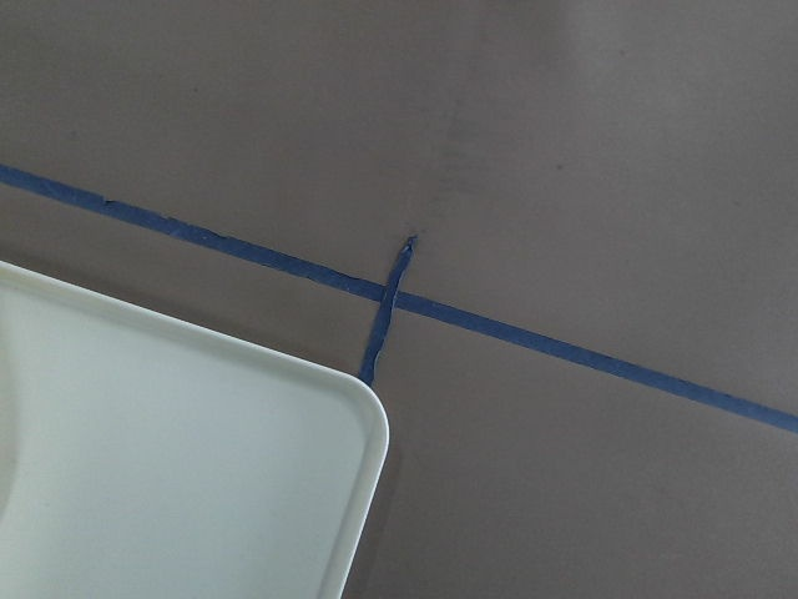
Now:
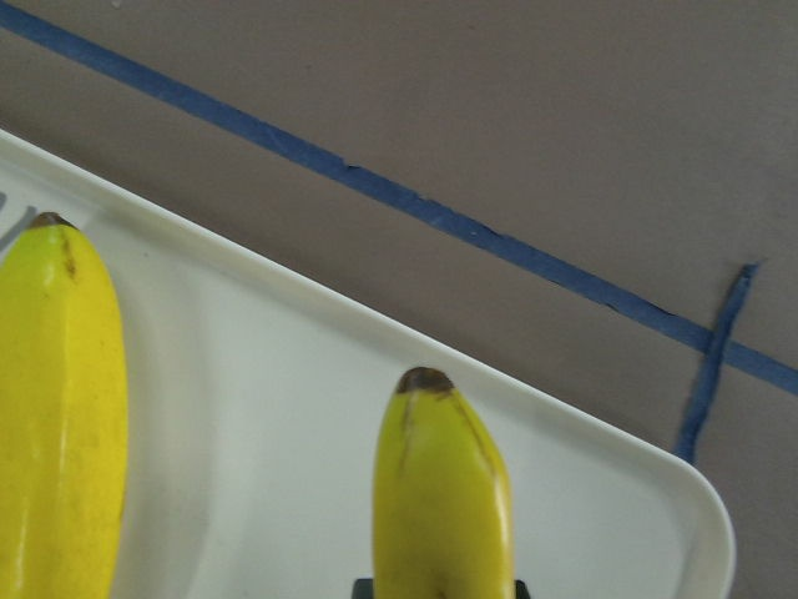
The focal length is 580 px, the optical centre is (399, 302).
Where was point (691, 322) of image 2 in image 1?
[370, 281]
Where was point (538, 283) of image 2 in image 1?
[259, 267]
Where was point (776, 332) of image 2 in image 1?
[431, 282]
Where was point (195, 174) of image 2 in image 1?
out of view
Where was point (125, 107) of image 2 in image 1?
out of view
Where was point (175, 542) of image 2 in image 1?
out of view
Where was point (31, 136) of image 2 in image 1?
out of view
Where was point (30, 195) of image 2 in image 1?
out of view
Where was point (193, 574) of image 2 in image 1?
out of view
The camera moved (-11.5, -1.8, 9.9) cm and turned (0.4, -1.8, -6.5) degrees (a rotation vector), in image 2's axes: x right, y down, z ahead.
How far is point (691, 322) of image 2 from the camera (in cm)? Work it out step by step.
In image 1: (370, 281)
Lens distortion: small
With the camera's turn undone = (370, 281) rotated by (-0.4, 1.8, 6.5) degrees = (391, 283)
Shift in x = 391 - 691 = -300 px
Pixels from centre = 391 - 399 = -8 px
Depth = (focal length * move right - pixels from centre * move ahead) / shift = (580 * (-11.5) - (-8) * 9.9) / (-300) = (-6670 - (-79.2)) / (-300) = -6590.8 / (-300) = 22.0 cm
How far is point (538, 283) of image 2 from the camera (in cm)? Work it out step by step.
In image 1: (259, 267)
Lens distortion: small
With the camera's turn undone = (259, 267) rotated by (-0.4, 1.8, 6.5) degrees = (283, 257)
Shift in x = 283 - 538 = -255 px
Pixels from centre = 283 - 399 = -116 px
Depth = (focal length * move right - pixels from centre * move ahead) / shift = (580 * (-11.5) - (-116) * 9.9) / (-255) = (-6670 - (-1148.4)) / (-255) = -5521.6 / (-255) = 21.7 cm
